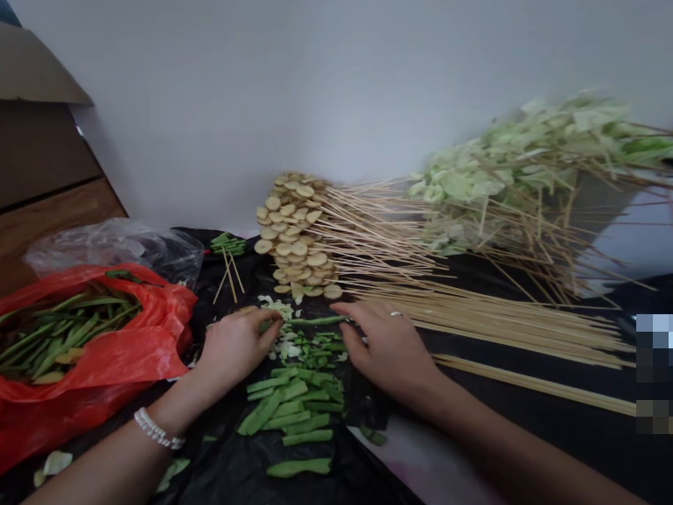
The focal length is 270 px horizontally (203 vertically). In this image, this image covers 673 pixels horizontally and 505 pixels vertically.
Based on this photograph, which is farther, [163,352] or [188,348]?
[188,348]

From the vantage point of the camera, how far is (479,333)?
1.360ft

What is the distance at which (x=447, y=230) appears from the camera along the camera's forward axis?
61.9 centimetres

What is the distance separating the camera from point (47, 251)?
343 mm

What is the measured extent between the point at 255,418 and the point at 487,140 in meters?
0.640

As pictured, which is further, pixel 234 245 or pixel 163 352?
pixel 234 245

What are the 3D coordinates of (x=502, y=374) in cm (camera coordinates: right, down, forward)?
(17.8, 18.0, 34.9)

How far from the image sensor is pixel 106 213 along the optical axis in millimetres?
567

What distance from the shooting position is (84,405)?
238 mm

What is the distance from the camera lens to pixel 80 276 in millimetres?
320

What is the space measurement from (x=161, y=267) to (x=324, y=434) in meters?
0.439

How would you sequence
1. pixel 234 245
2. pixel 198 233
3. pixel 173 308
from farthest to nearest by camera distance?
pixel 198 233 → pixel 234 245 → pixel 173 308

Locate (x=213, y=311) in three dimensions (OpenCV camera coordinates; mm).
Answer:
(-198, 126, 409)

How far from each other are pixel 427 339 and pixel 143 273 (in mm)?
434

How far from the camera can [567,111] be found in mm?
489

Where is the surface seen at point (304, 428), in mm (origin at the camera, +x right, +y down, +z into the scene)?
(-33, 229, 268)

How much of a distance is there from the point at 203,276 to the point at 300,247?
20.1cm

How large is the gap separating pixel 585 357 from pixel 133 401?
531 mm

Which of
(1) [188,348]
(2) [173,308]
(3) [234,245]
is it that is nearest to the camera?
(2) [173,308]

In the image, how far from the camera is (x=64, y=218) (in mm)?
436

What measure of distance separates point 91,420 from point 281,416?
0.659 ft

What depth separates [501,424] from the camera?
0.244m
